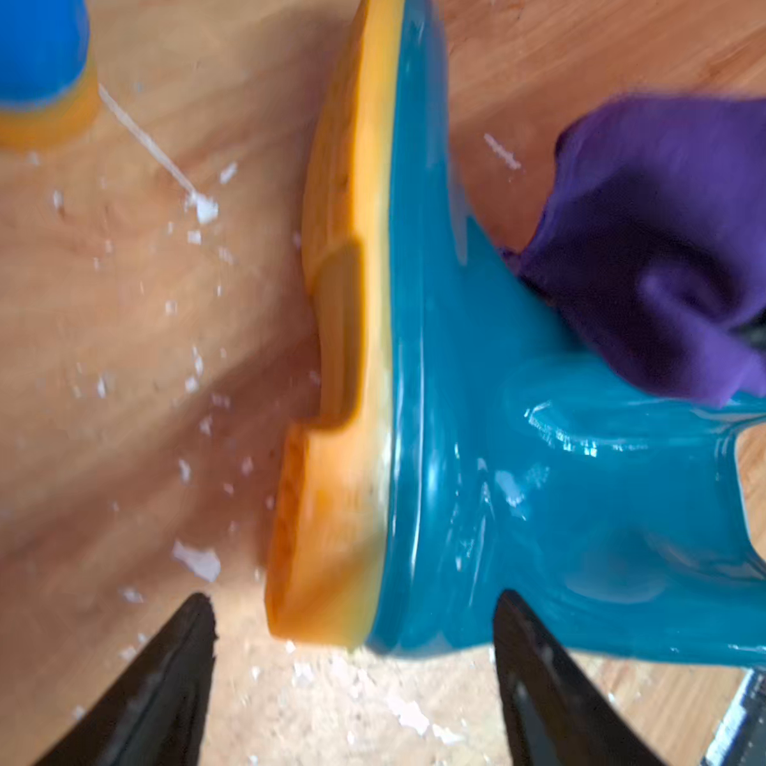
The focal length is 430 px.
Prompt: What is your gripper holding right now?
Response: Nothing

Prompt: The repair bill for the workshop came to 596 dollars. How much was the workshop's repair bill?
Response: The repair bill was 596 dollars.

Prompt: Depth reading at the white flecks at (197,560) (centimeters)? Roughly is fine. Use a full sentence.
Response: By my estimate, the white flecks at (197,560) are 16 centimeters from the camera.

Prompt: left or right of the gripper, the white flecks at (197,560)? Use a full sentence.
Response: In this image, the white flecks at (197,560) sit on the gripper's left.

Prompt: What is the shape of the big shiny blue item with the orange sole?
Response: Boot-shaped

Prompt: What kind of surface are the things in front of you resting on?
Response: A wooden surface with white flecks

